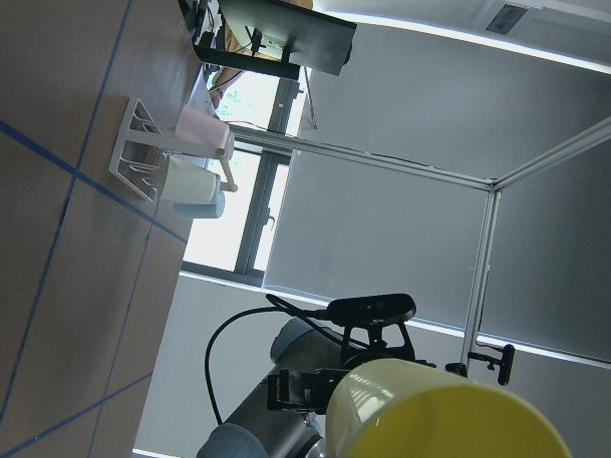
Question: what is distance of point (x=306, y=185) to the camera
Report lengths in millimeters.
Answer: Approximately 2685 millimeters.

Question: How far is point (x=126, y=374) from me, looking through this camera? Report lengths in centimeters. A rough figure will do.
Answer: Around 110 centimeters.

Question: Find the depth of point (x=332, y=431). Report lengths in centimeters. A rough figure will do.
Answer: Point (x=332, y=431) sits about 20 centimeters away.

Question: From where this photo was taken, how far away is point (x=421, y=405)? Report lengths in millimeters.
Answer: 219 millimeters or so.

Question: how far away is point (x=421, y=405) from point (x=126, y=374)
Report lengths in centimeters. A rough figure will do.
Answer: About 104 centimeters.

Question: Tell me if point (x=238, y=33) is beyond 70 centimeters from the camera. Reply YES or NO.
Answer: YES.

